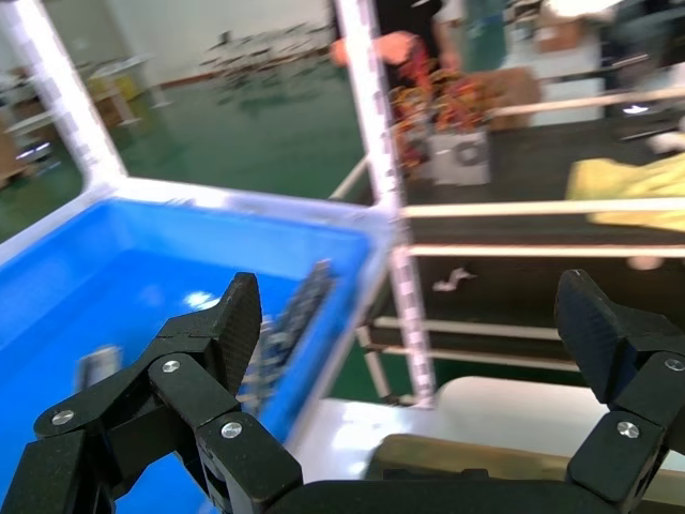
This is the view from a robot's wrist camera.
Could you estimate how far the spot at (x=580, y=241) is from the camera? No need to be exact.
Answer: 0.98m.
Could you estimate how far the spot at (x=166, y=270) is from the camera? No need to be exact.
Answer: 0.58m.
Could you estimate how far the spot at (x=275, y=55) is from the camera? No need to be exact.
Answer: 6.19m.
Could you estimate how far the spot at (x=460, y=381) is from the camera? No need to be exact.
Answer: 0.74m.
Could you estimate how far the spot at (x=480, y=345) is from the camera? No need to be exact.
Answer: 1.30m.
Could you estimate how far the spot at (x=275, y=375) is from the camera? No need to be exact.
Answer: 0.40m.
